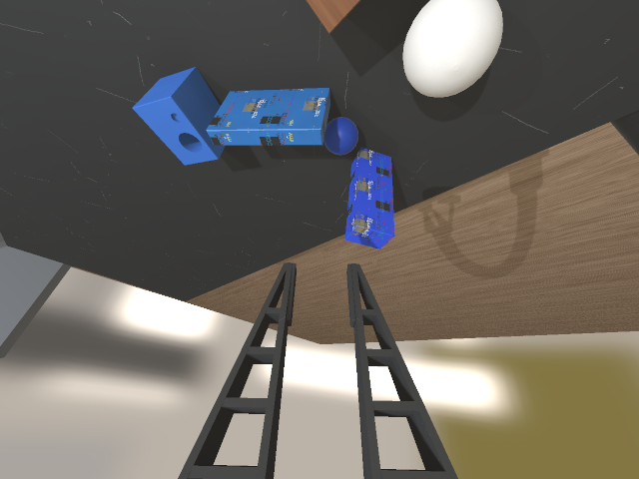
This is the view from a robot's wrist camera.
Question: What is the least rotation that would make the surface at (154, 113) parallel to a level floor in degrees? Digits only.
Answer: 0

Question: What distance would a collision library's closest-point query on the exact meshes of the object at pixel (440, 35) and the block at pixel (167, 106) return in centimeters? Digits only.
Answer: 20.2

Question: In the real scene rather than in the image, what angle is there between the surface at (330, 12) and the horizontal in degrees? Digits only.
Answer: 0

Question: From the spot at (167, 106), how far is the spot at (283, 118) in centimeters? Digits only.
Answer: 11.0

